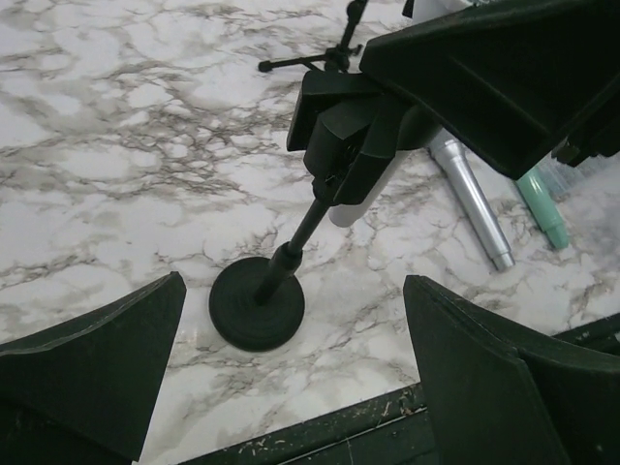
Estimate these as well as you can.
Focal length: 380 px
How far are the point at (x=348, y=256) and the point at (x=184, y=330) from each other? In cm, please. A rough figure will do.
Just about 22 cm.
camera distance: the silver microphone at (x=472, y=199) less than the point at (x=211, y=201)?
no
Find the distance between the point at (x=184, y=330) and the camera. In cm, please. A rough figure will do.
That's 41 cm.
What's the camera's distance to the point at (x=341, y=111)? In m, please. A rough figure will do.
The depth is 0.16 m.
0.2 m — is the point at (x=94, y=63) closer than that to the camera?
no
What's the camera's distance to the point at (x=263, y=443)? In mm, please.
I'd say 391 mm.
